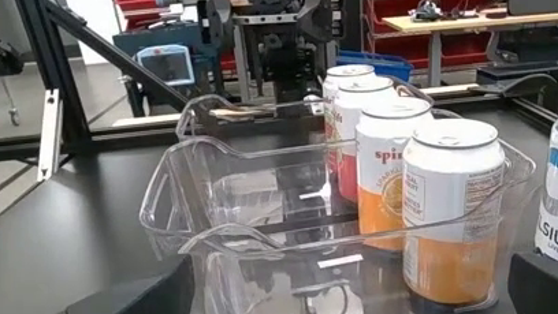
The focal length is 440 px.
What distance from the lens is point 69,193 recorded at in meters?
0.61

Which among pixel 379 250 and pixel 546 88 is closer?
pixel 379 250

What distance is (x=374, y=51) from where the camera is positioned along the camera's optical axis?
3.53m

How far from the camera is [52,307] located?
1.218 feet

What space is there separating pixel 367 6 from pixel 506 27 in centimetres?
134.7

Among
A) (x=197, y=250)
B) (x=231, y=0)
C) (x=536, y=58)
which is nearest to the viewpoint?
(x=197, y=250)

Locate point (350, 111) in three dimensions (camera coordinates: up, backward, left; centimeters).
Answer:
(4.3, -42.2, -6.9)

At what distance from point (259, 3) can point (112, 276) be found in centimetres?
35.8

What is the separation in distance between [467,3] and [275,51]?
10.762 ft

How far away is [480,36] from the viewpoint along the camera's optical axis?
331.8cm

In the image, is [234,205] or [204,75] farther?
[204,75]

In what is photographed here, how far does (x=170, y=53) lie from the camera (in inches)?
110.31

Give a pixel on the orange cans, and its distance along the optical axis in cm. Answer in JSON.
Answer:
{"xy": [453, 210], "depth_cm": 26.9}

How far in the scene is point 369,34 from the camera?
3.57 metres

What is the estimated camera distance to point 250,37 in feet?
1.92

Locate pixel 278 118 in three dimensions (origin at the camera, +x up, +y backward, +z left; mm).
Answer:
(63, -744, 0)

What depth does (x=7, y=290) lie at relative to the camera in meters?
0.41

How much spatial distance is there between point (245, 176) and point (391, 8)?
3441mm
